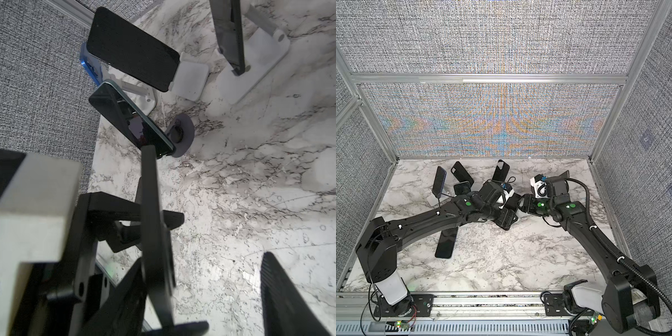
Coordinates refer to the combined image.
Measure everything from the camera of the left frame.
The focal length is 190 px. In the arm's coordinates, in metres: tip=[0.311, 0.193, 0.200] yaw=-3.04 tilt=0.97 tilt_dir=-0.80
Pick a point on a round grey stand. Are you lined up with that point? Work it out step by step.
Round grey stand: at (182, 133)
Spot straight below the gripper: (292, 233)
Error right in the image ≈ -0.179 m
Error up in the image ≈ 0.165 m
Image right, in the arm's axes = (cos(yaw), sin(yaw)) = (cos(-3.04), sin(-3.04)) = (-0.995, -0.101)
Image up, in the arm's axes = (-sin(yaw), cos(yaw)) = (0.101, -0.995)
Move = error right × image right + error up × image up = -0.179 × (-0.995, -0.101) + 0.165 × (0.101, -0.995) = (0.195, -0.146) m
Goal = tip + move = (0.311, 0.193) + (0.195, -0.146) = (0.506, 0.047) m
Distance to move = √(0.195² + (-0.146)²) = 0.244 m
Lined up (within 0.02 m)? 0.244 ≥ 0.02, so no
